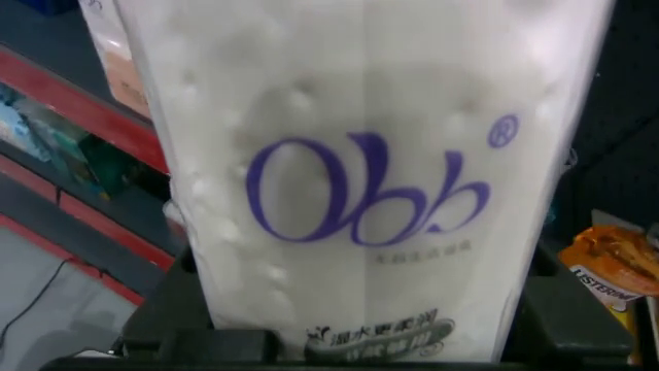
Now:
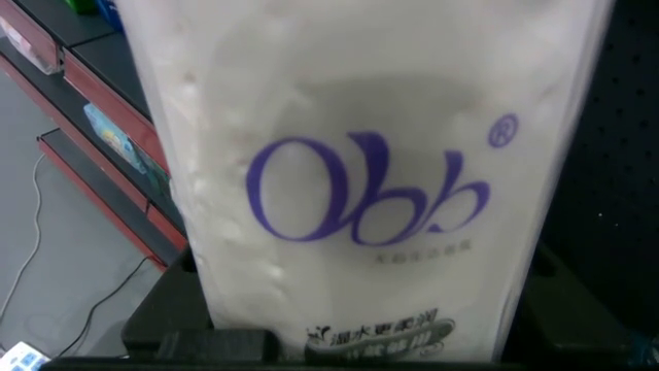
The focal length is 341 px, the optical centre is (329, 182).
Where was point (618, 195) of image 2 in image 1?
hidden
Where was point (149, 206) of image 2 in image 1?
[61, 195]
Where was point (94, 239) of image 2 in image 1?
out of view
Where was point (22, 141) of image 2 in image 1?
out of view
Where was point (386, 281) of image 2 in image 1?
moved
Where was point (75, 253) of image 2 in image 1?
out of view
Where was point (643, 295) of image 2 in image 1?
hidden
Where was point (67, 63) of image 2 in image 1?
out of view
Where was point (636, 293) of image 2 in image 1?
hidden
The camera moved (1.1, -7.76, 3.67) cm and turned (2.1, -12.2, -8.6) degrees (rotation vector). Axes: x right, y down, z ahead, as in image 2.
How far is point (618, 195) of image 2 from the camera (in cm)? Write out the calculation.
In image 1: hidden, so can't triangulate
Estimated depth ~ 38.9 cm
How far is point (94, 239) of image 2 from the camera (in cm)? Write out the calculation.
In image 1: out of view, so can't triangulate
Estimated depth ~ 122.7 cm
